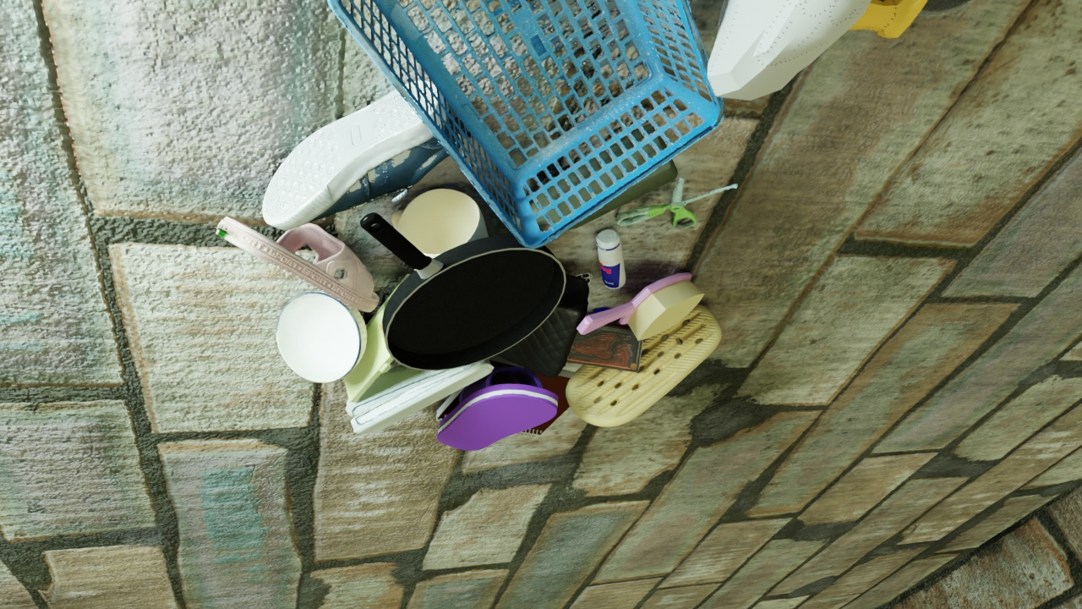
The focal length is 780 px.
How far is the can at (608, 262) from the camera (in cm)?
104.7
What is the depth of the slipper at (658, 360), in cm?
120.1
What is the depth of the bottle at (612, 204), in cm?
90.9
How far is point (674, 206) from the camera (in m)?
0.949
